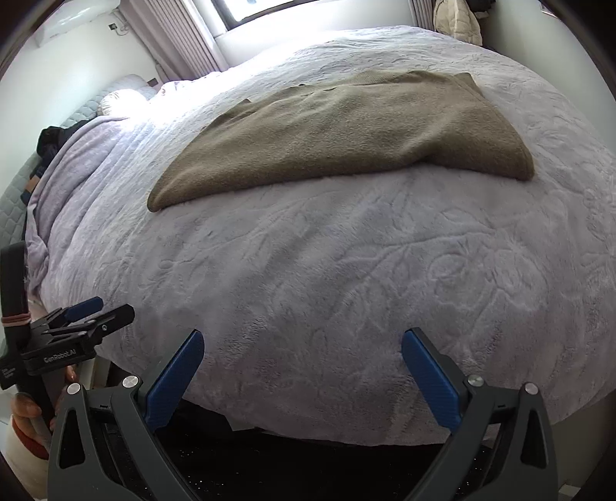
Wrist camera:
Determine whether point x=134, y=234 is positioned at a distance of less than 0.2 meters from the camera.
nope

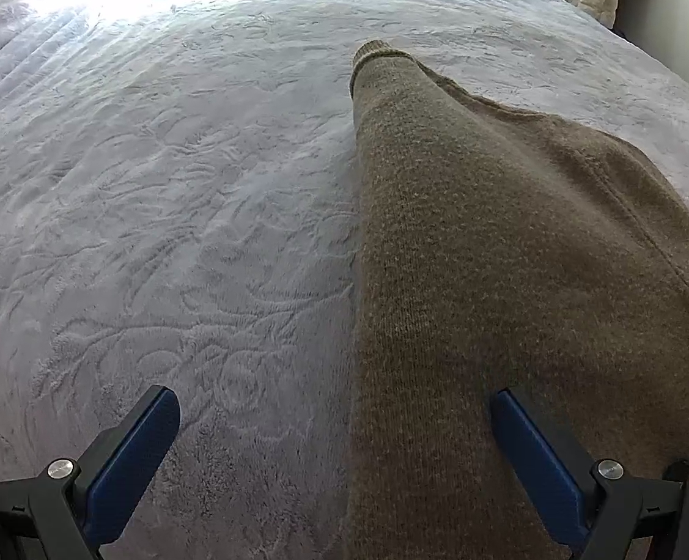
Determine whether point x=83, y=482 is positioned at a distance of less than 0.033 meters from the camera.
nope

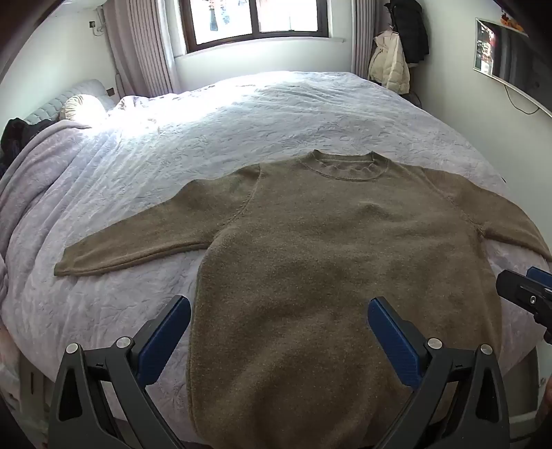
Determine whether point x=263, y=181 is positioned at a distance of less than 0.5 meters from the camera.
yep

